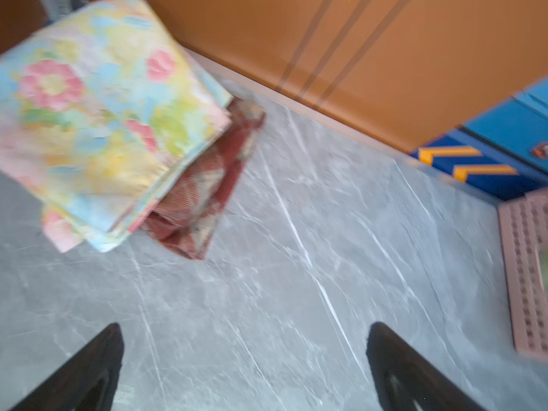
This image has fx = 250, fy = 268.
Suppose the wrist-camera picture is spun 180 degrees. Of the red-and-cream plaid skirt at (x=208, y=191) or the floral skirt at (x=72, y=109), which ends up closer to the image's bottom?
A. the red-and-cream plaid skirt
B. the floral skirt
B

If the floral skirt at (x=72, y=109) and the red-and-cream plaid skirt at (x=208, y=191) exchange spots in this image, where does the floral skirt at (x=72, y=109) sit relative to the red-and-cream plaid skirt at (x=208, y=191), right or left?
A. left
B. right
B

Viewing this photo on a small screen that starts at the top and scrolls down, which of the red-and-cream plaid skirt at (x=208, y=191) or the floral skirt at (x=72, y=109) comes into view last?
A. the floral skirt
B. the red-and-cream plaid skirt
B

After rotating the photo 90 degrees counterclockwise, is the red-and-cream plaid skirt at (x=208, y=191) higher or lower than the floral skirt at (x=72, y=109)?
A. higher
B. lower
A

